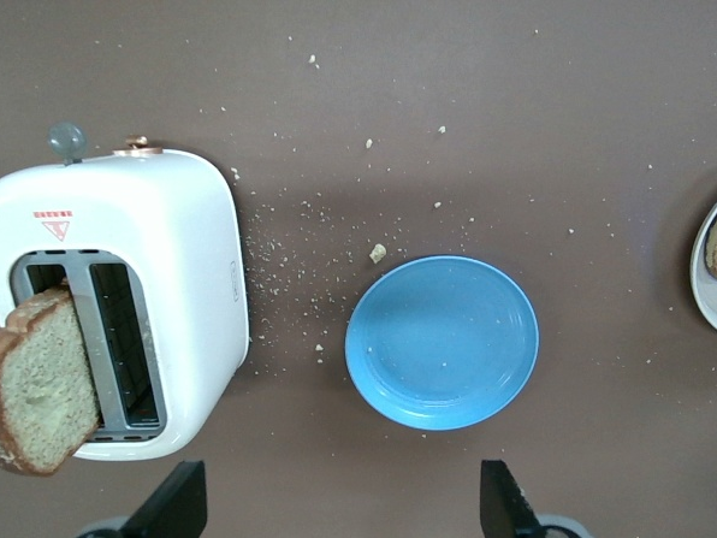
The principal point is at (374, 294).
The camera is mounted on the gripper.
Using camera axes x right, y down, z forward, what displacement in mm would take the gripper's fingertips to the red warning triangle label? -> (-189, -104, 128)
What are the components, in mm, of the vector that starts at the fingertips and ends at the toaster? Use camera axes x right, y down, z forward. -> (-143, -106, 131)
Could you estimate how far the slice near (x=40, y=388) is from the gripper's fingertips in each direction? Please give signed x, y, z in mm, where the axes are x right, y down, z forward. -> (-201, -3, 127)
